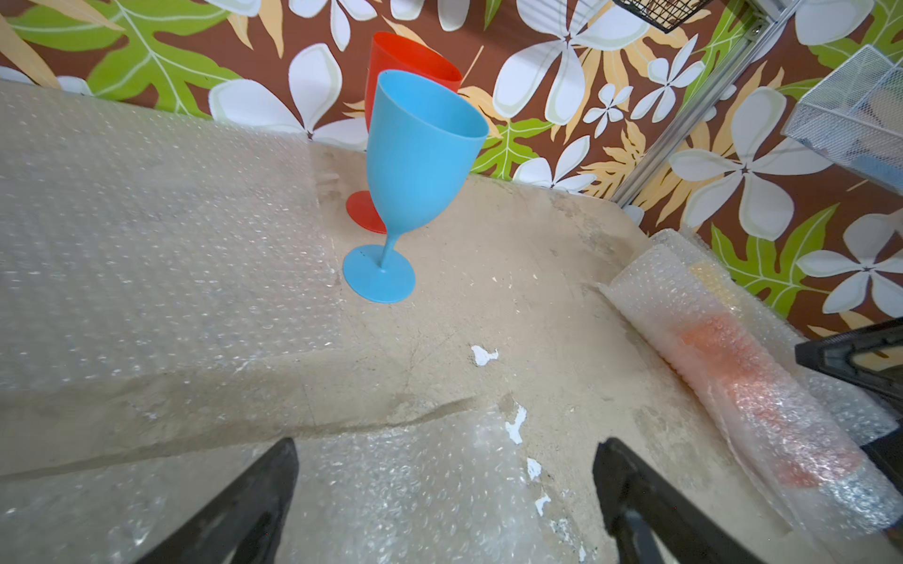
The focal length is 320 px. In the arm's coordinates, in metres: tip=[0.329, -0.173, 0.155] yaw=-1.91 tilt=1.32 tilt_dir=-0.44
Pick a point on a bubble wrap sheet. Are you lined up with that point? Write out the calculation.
Bubble wrap sheet: pixel (804, 463)
Going straight down, the gripper lands at: (358, 549)
Gap right in the image ≈ 0.415 m
Gap up in the image ≈ 0.078 m
Image right, in the arm's axes = (cos(yaw), sin(yaw)) = (cos(-1.91), sin(-1.91)) = (-0.333, -0.943)
Image up, in the arm's axes = (-sin(yaw), cos(yaw)) = (0.943, -0.333)
Move = gap right × image right + gap up × image up = 0.415 × (-0.333, -0.943) + 0.078 × (0.943, -0.333) = (-0.065, -0.417) m
Goal = tip + move = (0.329, -0.173) + (-0.065, -0.417) = (0.264, -0.590) m
Distance to move = √((-0.065)² + (-0.417)²) = 0.422 m
Lined up (within 0.02 m)? 0.422 ≥ 0.02, so no
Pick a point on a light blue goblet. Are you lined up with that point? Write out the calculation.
Light blue goblet: pixel (428, 130)
Going straight down, the gripper lands at: (358, 549)
Gap right in the image ≈ -0.025 m, after correcting for the viewing angle (in raw pixels, the point is right of the landing spot)
Gap up in the image ≈ 0.157 m
Image right, in the arm's axes = (cos(yaw), sin(yaw)) = (cos(-1.91), sin(-1.91)) = (-0.333, -0.943)
Image up, in the arm's axes = (-sin(yaw), cos(yaw)) = (0.943, -0.333)
Move = gap right × image right + gap up × image up = -0.025 × (-0.333, -0.943) + 0.157 × (0.943, -0.333) = (0.156, -0.029) m
Goal = tip + move = (0.329, -0.173) + (0.156, -0.029) = (0.485, -0.202) m
Distance to move = √(0.156² + (-0.029)²) = 0.159 m
Lined up (within 0.02 m)? 0.159 ≥ 0.02, so no
